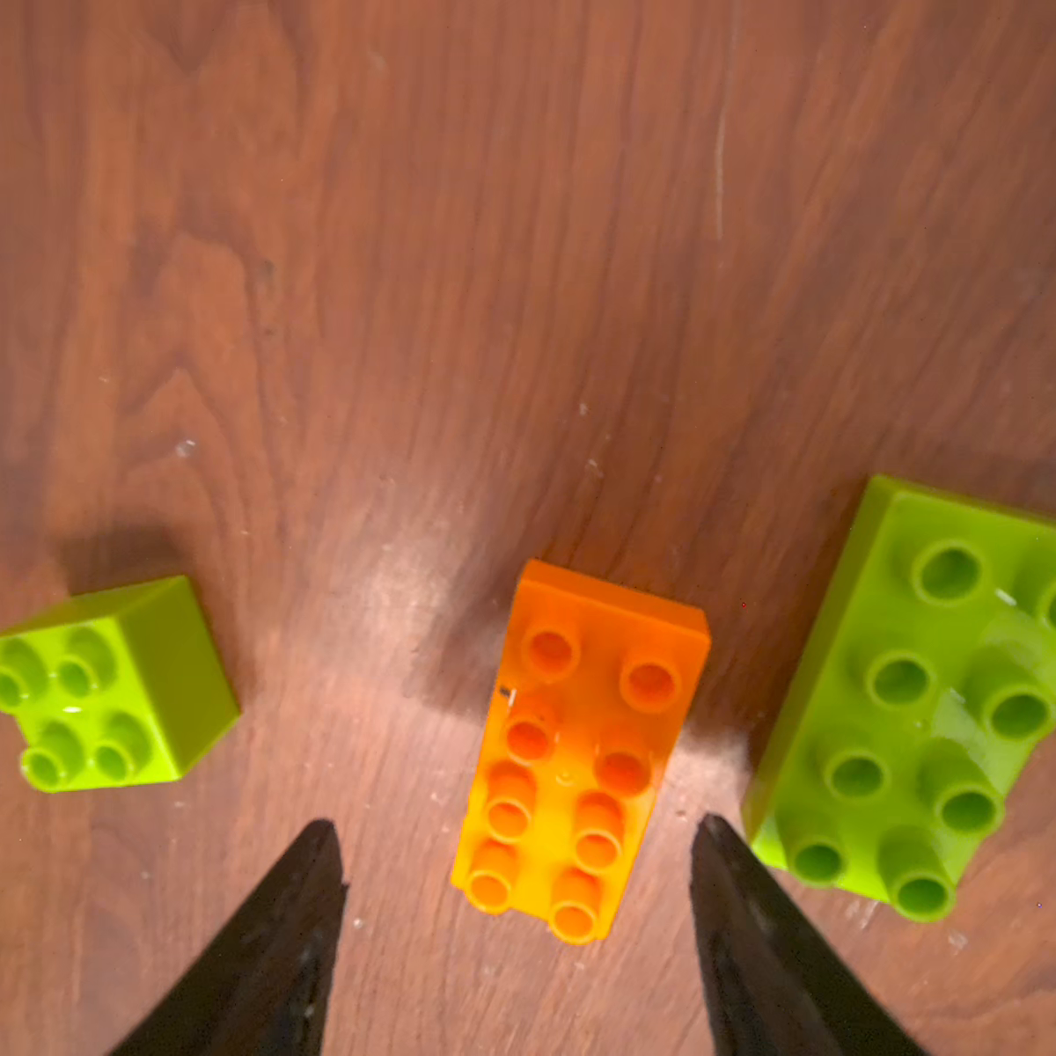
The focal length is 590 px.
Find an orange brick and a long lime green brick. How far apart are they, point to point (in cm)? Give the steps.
Orange brick: pixel (605, 650), depth ≈ 9.2 cm
Long lime green brick: pixel (974, 599), depth ≈ 8.2 cm
Offset in the image plane ≈ 5.1 cm
Depth offset = 9.2 - 8.2 = 1.0 cm
Straight-line distance = √(offset in the image plane² + depth offset²) = √(5.1² + 1.0²) = 5.2 cm
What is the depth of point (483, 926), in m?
0.130
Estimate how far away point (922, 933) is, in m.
0.111
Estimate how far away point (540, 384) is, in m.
0.096
